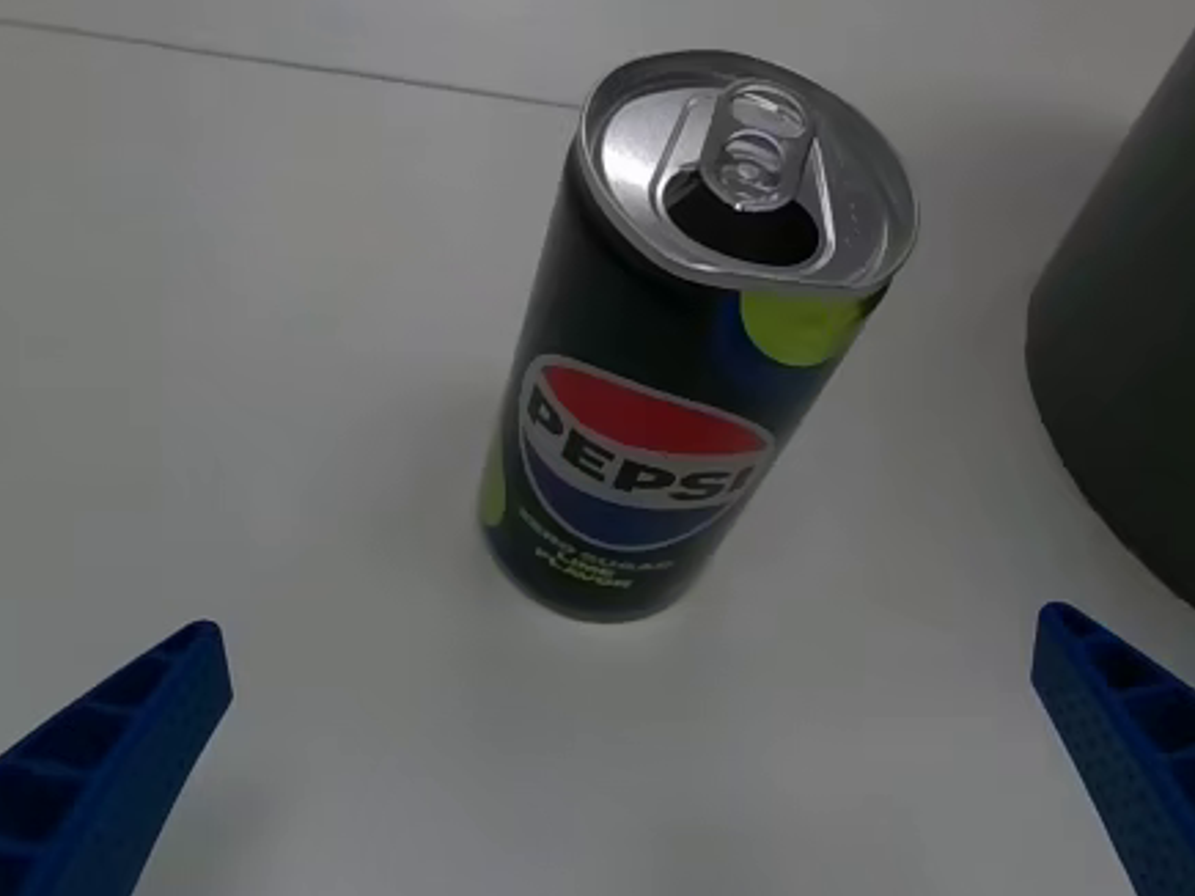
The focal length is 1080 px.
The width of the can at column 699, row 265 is 4.9 centimetres.
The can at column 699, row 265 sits 14.7 centimetres from the camera.
